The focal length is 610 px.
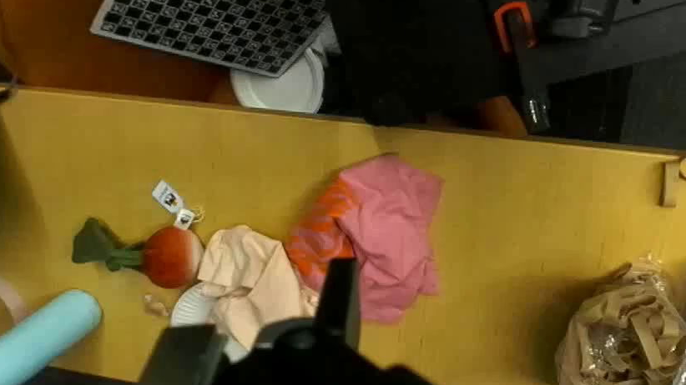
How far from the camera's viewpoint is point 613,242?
682 millimetres

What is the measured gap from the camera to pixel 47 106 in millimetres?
899

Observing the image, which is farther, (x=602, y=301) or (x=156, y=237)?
(x=156, y=237)

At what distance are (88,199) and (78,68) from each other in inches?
7.74

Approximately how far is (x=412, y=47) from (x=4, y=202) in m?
0.703

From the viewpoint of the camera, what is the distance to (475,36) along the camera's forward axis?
567mm

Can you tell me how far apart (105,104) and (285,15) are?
0.891ft

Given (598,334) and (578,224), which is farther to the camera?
(578,224)

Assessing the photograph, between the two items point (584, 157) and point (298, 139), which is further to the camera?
point (298, 139)

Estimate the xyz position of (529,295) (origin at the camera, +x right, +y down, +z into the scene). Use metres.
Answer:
(0.233, 0.129, 0.740)

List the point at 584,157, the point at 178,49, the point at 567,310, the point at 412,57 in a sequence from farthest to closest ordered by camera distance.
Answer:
the point at 178,49
the point at 567,310
the point at 584,157
the point at 412,57

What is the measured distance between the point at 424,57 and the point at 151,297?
610 millimetres

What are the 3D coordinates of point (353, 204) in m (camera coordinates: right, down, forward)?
(0.013, 0.014, 0.723)

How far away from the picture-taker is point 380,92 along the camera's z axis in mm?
623

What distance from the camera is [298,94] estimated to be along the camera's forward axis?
0.862m

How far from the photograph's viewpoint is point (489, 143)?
2.286 feet

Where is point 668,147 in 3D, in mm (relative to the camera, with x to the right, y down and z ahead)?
(784, -112, 1402)

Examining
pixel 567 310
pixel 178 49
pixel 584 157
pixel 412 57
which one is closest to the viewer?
pixel 412 57

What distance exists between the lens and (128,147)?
2.877 feet

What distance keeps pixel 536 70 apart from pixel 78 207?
26.98 inches

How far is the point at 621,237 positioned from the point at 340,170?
35.1cm

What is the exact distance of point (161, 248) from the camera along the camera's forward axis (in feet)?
2.894

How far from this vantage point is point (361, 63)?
24.22 inches
